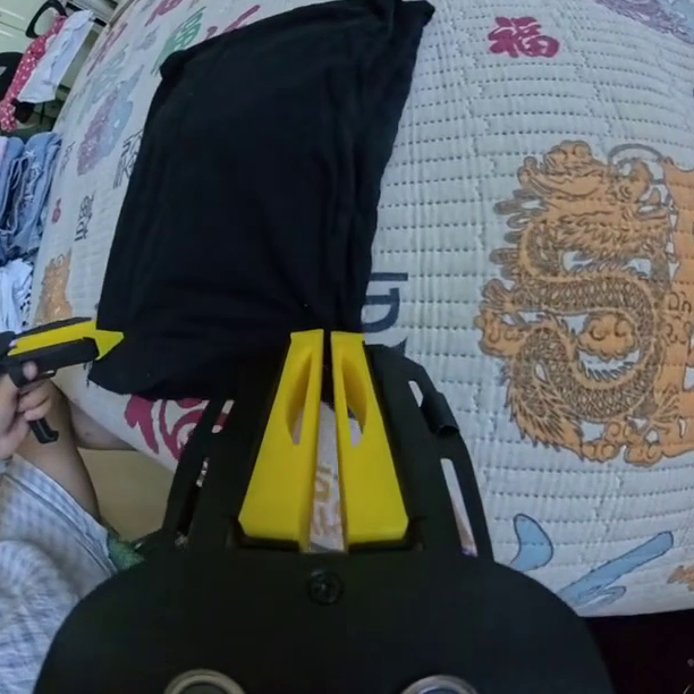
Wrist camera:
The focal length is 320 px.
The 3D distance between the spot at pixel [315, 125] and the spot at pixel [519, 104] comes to 0.116 m.
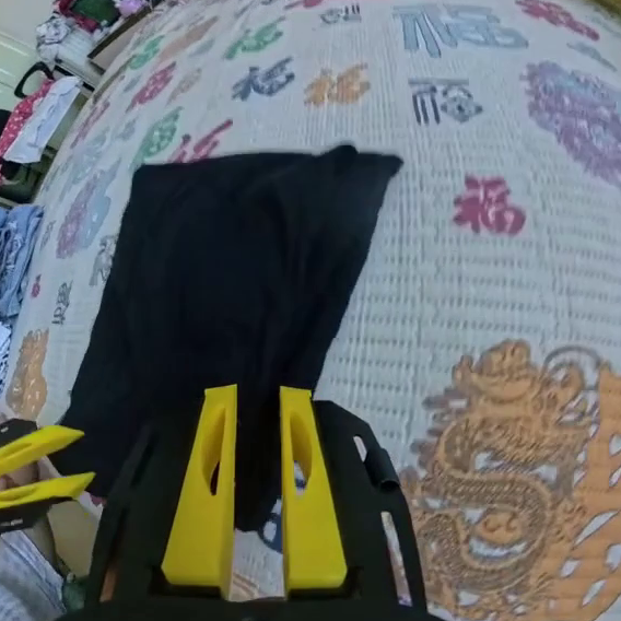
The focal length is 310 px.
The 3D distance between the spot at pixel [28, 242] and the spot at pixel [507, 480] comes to 0.840 m.
